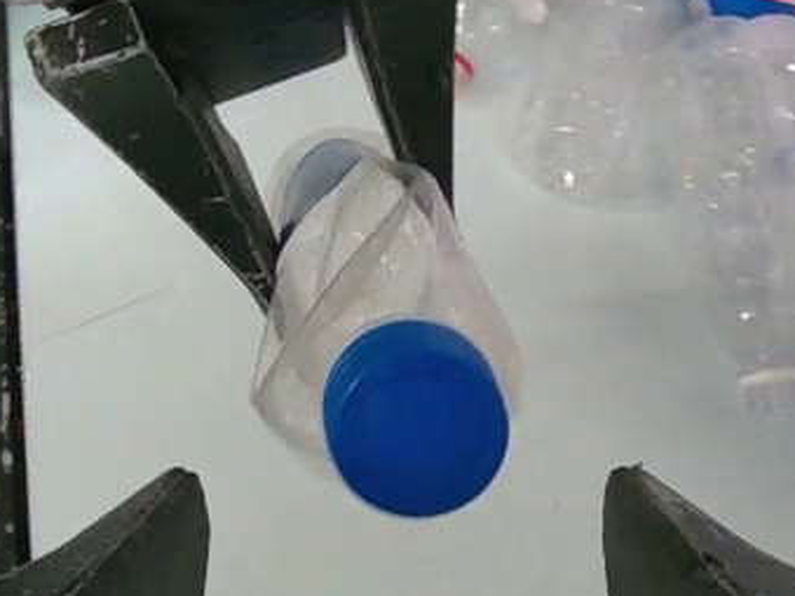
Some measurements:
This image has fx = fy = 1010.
If the camera faces along -z, as in OpenGL, which would have the smaller z coordinate, the blue cap near (x=416, y=411) or the blue-capped PEPSI bottle near (x=746, y=22)? the blue-capped PEPSI bottle
If the blue-capped PEPSI bottle near (x=746, y=22) and the blue cap near (x=416, y=411) swapped places, would the blue-capped PEPSI bottle near (x=746, y=22) look bigger to the camera afterward? yes
Sweeping the blue cap near (x=416, y=411) away from the blue-capped PEPSI bottle near (x=746, y=22) means moving it which way in the image, right or left? left
To slide the blue-capped PEPSI bottle near (x=746, y=22) away from the blue cap near (x=416, y=411), which way should I push it, right or left, from the camera's view? right
